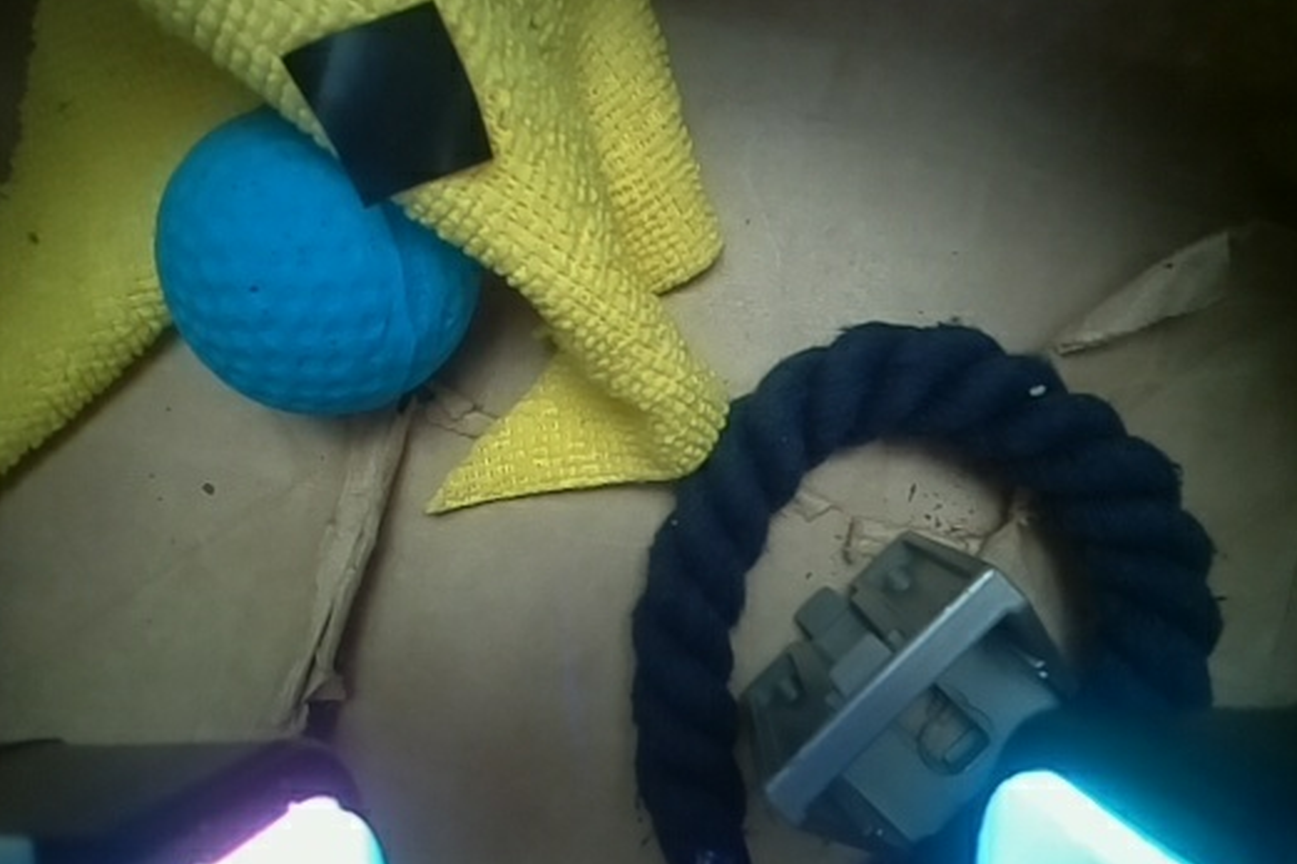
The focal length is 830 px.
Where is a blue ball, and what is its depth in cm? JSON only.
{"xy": [309, 322], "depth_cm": 10.4}
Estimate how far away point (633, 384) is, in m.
0.13
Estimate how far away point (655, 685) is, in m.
0.13
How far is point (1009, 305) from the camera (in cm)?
14.5
